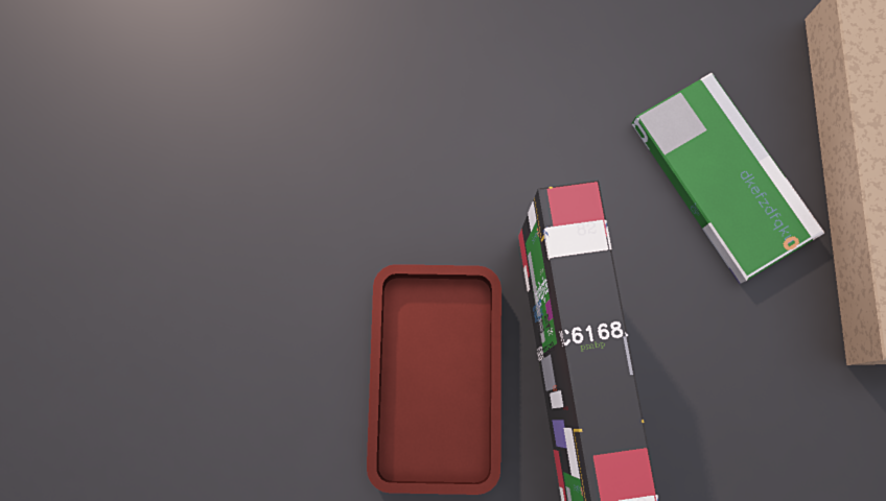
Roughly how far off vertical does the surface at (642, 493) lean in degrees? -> 90 degrees
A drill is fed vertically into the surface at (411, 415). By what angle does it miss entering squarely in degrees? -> 0 degrees
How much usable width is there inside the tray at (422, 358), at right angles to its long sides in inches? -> 1.8in
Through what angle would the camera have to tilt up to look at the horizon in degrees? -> 78 degrees
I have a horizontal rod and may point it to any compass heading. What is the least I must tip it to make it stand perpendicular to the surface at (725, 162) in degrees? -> 90 degrees
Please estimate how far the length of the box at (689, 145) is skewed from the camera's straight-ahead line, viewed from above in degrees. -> 31 degrees
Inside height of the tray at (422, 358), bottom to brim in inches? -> 0.4in
